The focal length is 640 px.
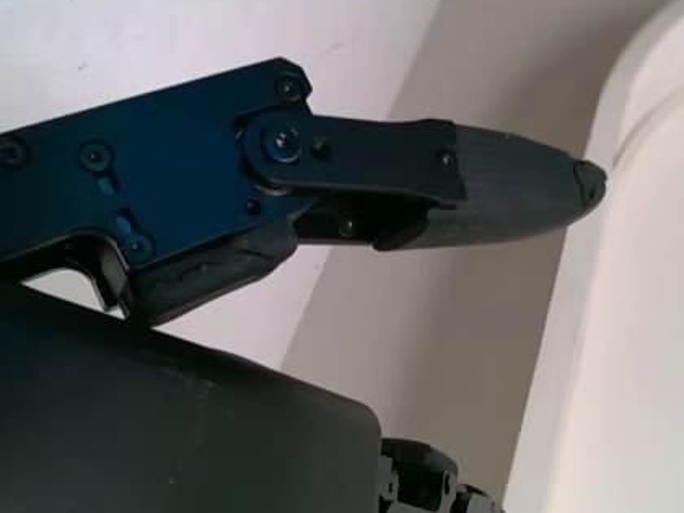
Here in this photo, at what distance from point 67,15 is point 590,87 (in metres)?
0.74

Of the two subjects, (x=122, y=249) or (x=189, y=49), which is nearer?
(x=122, y=249)

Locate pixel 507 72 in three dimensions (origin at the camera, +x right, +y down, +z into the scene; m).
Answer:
(0.229, -0.255, 0.889)

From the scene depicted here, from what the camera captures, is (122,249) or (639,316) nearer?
(122,249)

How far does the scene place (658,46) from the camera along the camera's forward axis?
82.1 cm

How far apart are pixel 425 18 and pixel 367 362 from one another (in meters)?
0.48

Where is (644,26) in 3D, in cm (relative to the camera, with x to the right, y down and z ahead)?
(39.3, -29.9, 83.4)

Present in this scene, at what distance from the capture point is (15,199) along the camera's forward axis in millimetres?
74

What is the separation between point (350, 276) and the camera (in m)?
0.79

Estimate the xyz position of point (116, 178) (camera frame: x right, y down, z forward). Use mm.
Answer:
(-28, -10, 80)

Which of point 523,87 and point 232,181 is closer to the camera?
point 232,181

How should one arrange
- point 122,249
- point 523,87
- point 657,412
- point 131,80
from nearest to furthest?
point 122,249, point 131,80, point 657,412, point 523,87

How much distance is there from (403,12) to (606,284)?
16.51 inches

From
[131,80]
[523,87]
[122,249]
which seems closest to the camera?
[122,249]

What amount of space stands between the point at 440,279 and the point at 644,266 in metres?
0.25

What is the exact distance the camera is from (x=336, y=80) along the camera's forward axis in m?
0.66

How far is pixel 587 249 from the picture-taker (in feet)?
2.34

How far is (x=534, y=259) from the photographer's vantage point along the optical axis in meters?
0.79

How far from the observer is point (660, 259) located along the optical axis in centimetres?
79.1

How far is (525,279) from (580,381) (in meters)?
0.13

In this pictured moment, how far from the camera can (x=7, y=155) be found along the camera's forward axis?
0.07 meters

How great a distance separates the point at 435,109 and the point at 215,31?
484 mm

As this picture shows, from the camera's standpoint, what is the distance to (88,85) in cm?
34.0
